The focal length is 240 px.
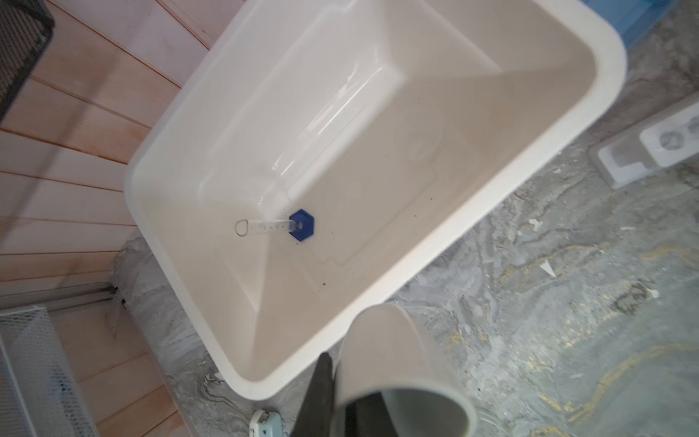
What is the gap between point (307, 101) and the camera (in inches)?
11.94

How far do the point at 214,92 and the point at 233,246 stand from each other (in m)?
0.15

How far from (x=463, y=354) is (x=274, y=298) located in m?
0.24

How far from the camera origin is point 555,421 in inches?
10.73

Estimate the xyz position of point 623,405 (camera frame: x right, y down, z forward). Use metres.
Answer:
(0.296, 0.176, 0.256)

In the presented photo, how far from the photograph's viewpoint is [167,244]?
22.5cm

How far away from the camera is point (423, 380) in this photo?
6.8cm

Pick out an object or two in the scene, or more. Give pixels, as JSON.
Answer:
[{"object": "tiny white bowl", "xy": [394, 352]}]

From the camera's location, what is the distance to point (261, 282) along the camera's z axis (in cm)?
28.2

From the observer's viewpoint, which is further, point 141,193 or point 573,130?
point 141,193

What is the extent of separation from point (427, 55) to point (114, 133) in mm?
408

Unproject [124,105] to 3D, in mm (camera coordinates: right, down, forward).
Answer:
(-284, -147, 319)

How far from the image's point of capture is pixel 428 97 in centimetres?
30.2

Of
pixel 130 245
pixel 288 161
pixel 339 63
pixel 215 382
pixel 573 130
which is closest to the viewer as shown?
pixel 573 130

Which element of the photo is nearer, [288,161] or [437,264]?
[437,264]

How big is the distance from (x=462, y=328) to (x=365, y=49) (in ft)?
1.12

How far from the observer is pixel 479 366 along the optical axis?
0.29m

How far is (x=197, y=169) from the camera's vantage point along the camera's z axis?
0.28 metres
